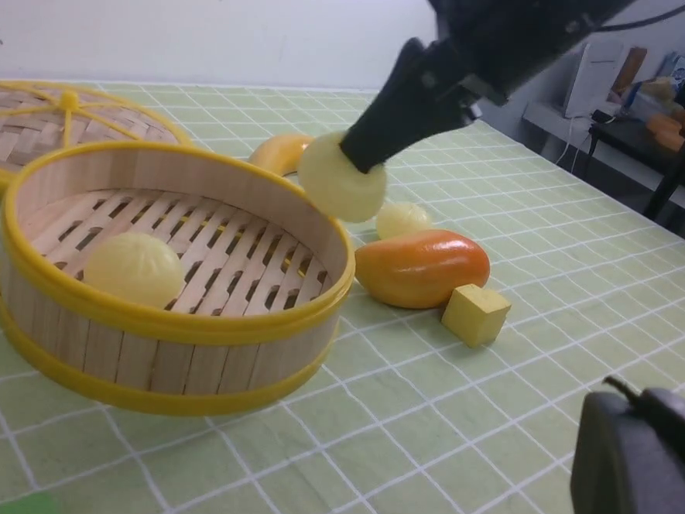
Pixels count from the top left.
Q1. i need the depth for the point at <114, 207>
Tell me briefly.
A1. Depth: 0.518 meters.

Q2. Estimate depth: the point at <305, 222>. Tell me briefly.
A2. Around 0.536 meters.

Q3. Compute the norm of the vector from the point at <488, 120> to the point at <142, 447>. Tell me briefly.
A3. Around 1.180 meters, point to point.

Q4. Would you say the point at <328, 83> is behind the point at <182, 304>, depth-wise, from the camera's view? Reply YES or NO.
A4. YES.

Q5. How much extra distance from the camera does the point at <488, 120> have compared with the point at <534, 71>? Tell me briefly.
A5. My estimate is 1.059 meters.

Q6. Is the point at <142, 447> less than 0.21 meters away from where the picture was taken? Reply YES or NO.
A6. NO.

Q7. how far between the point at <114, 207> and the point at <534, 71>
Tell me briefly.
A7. Straight line: 0.316 meters.

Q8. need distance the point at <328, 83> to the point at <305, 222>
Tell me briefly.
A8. Just about 0.556 meters.

